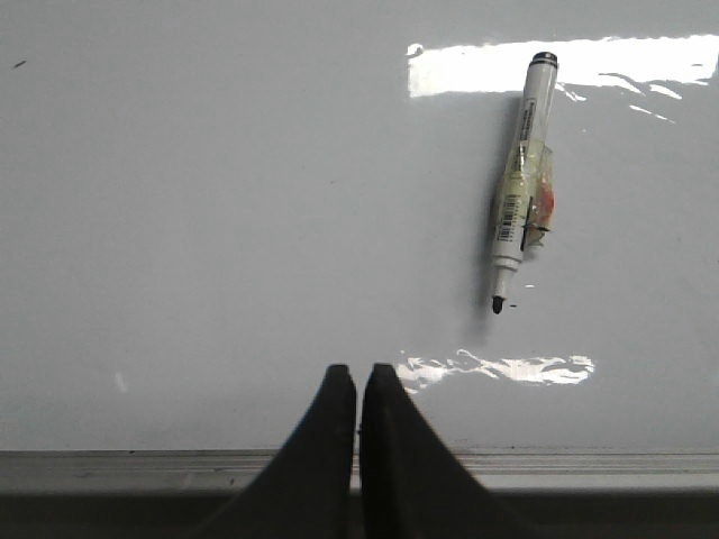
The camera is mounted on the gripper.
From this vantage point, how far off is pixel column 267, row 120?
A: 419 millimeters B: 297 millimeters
B
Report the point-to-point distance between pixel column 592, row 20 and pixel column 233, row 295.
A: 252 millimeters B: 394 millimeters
A
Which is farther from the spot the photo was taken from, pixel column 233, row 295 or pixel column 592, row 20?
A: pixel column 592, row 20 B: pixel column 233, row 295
A
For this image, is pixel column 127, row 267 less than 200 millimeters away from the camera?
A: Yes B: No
B
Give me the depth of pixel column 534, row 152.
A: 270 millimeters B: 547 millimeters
A
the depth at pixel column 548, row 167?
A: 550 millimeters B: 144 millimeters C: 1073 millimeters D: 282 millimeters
D
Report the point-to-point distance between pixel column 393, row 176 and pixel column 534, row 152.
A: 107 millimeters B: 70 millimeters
B
